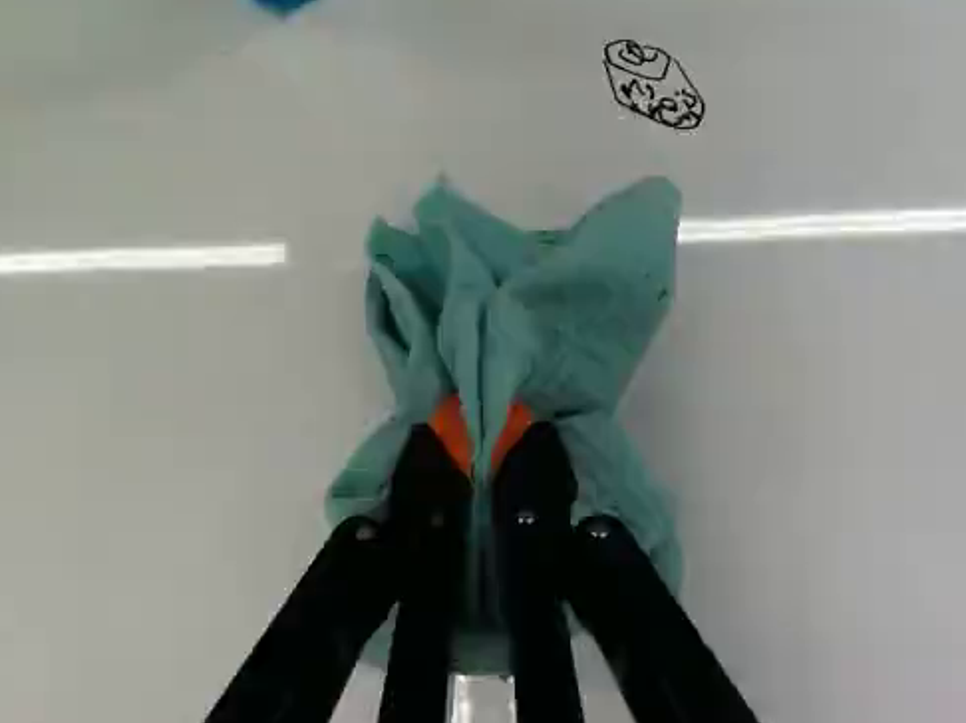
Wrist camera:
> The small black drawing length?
70 mm
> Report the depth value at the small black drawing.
293 mm
